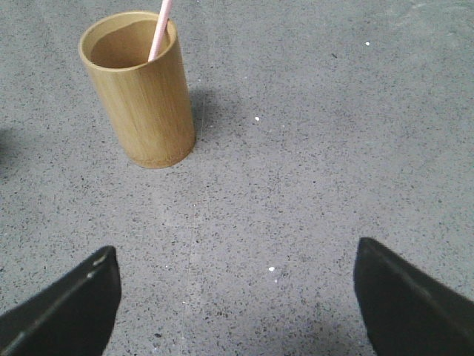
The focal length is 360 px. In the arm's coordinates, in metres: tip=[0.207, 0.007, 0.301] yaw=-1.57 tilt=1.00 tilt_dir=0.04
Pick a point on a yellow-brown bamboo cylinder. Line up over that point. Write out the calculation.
Yellow-brown bamboo cylinder: at (141, 93)
Where the gripper would land: below the image
Error right in the image ≈ -0.086 m
Error up in the image ≈ 0.184 m
Image right, in the arm's axes = (cos(yaw), sin(yaw)) = (cos(-1.57), sin(-1.57)) = (0.001, -1.000)
Image up, in the arm's axes = (-sin(yaw), cos(yaw)) = (1.000, 0.001)
Move = error right × image right + error up × image up = -0.086 × (0.001, -1.000) + 0.184 × (1.000, 0.001) = (0.184, 0.086) m
Target = tip + move = (0.207, 0.007) + (0.184, 0.086) = (0.391, 0.093) m
Distance to move = √(0.184² + 0.086²) = 0.203 m
Lined up before the move (within 0.02 m)? 0.203 ≥ 0.02, so no
